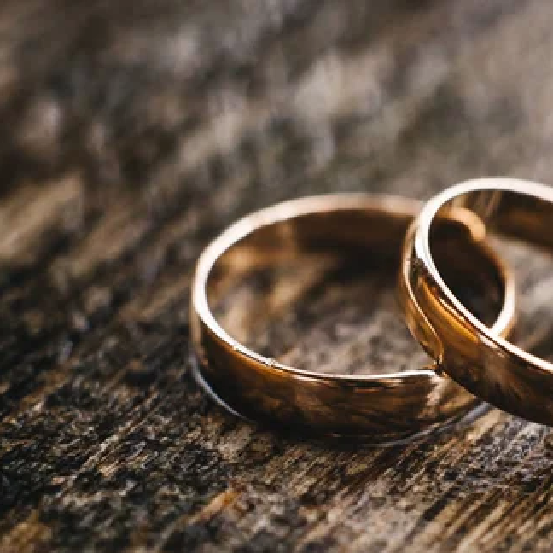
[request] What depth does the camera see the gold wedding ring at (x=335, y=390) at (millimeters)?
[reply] 90 millimeters
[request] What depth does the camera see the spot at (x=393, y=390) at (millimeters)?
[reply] 90 millimeters
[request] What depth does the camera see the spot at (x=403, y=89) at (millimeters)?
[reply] 121 millimeters
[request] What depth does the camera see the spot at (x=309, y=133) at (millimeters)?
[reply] 117 millimeters
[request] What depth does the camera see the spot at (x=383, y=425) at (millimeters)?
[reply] 92 millimeters
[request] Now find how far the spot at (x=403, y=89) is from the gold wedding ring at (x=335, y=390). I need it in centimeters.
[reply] 4.0 centimeters
